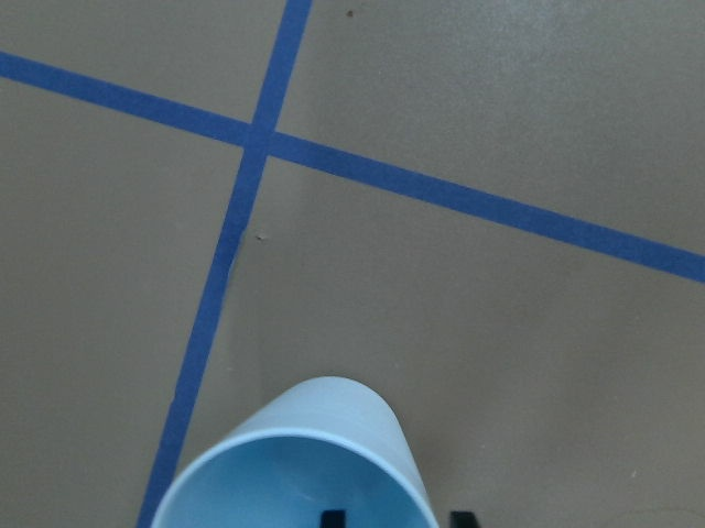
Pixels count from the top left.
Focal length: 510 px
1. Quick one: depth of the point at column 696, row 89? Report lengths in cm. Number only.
19.0
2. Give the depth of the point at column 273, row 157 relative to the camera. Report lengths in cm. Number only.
20.4
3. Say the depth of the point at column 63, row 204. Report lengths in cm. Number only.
21.2
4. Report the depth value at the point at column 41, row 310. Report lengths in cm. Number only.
21.6
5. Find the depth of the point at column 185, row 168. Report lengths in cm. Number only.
20.7
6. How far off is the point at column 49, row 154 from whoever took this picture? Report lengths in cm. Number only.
21.1
